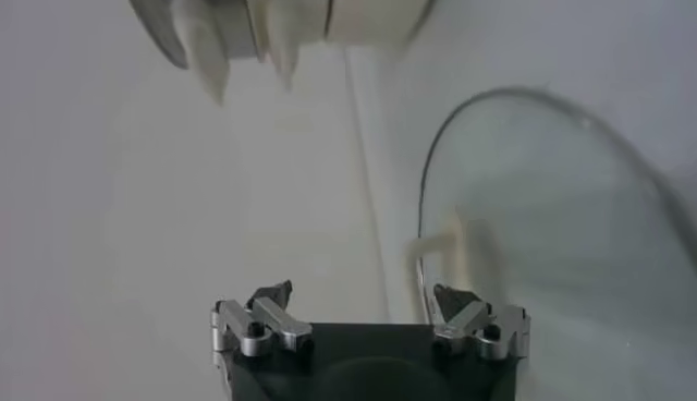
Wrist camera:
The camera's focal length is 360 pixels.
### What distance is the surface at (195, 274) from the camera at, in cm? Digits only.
55.7

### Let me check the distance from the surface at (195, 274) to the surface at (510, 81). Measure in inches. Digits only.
20.2

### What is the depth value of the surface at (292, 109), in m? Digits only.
0.609

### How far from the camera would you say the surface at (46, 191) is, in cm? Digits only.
54.0

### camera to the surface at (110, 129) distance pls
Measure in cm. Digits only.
56.3

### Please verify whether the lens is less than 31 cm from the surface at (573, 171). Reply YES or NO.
YES

